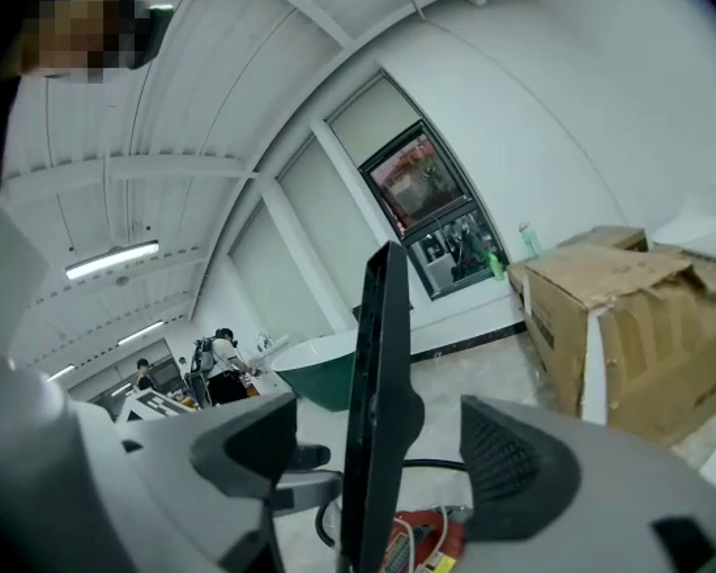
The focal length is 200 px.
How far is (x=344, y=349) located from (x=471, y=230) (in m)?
1.577

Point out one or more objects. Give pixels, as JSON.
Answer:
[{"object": "cardboard box", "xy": [635, 340]}, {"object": "black nozzle", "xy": [376, 378]}]

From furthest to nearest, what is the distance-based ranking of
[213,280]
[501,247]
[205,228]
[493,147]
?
[213,280]
[205,228]
[501,247]
[493,147]

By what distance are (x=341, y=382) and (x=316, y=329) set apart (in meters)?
1.118

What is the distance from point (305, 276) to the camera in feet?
7.204

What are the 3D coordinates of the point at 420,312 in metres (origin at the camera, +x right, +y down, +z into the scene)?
(0.535, 0.219, 1.638)

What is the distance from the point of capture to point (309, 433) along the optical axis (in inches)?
58.76

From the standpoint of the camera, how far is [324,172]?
1898mm

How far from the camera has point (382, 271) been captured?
0.580 feet

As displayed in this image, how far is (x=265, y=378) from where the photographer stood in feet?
8.028

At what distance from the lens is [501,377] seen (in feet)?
3.142

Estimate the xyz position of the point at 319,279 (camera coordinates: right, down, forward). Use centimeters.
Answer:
(-41.5, -7.8, 211.3)

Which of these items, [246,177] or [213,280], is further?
[213,280]

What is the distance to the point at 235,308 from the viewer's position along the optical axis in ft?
10.610

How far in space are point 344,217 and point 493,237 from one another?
4.533 ft

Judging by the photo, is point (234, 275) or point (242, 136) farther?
point (234, 275)

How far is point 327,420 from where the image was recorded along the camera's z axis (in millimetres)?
1567

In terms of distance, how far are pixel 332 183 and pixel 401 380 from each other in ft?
6.917
